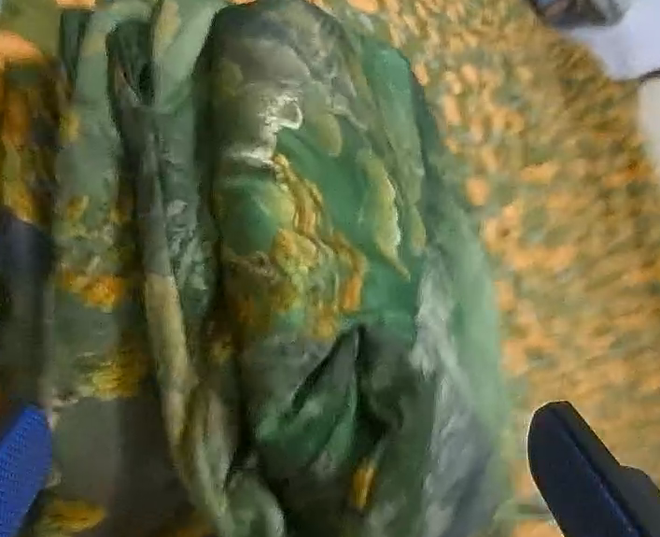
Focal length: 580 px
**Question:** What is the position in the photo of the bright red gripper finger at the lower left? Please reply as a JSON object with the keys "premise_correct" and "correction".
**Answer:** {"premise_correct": false, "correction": "The gripper finger at the lower left edge is blue, not bright red."}

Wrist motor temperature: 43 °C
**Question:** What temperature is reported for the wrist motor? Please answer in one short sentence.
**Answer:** The wrist motor temperature is 43 °C.

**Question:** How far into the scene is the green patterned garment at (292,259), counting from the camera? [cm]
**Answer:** 17.3 centimeters

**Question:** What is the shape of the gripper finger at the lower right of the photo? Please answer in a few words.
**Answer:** Tapered, with a blunt tip

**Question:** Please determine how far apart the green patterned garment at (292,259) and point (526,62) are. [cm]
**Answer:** 133.5 centimeters

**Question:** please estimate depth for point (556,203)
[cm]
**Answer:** 108.3 centimeters

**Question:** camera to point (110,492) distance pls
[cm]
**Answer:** 16.7 centimeters

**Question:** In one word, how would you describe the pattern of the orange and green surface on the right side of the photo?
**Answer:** Speckled

